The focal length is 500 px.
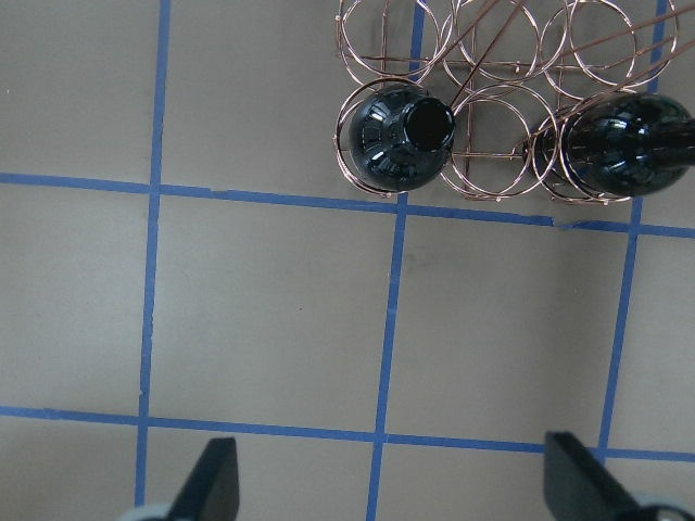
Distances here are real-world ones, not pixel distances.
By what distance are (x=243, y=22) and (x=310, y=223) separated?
0.20 m

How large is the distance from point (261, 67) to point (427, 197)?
20.4cm

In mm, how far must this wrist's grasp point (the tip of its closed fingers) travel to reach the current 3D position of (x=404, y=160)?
193

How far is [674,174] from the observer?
1.065 ft

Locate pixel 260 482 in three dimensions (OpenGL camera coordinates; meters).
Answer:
(-0.099, -0.237, -0.528)

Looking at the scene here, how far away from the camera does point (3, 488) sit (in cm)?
52.3

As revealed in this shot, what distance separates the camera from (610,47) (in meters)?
0.49

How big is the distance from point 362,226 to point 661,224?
305 millimetres

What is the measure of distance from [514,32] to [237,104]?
0.28 meters

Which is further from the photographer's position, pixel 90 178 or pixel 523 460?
pixel 523 460

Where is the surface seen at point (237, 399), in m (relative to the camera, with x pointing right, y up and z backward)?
(-0.121, -0.147, -0.518)

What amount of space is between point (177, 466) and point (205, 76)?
15.66 inches

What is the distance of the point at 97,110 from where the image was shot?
48.5 cm

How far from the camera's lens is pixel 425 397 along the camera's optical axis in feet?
1.71

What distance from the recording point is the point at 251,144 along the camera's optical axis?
0.49 m

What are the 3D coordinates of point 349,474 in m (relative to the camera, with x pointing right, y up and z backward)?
(-0.005, -0.230, -0.529)

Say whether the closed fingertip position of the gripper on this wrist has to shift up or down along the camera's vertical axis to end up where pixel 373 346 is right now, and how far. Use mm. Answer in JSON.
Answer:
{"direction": "down", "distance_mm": 32}

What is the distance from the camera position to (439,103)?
24.1 cm

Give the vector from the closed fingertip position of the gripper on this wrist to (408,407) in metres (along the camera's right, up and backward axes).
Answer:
(0.046, -0.097, -0.363)

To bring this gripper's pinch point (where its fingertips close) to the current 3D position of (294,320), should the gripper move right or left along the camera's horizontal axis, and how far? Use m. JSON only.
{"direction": "left", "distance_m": 0.071}

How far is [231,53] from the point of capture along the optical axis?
1.581 ft

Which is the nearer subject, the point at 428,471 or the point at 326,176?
the point at 326,176

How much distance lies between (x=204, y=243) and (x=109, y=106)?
6.29 inches

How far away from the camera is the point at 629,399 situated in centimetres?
52.7
